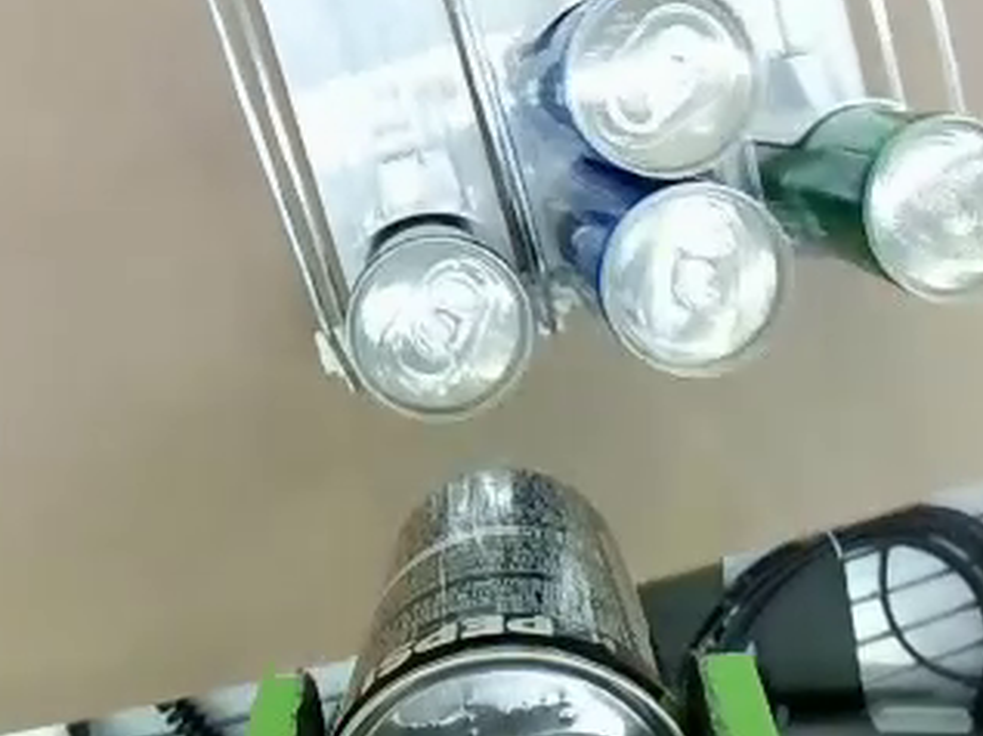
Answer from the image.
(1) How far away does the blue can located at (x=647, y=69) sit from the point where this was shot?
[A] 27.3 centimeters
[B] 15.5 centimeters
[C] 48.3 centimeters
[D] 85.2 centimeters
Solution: [A] 27.3 centimeters
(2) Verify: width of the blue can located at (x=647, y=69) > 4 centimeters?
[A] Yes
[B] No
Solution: [A] Yes
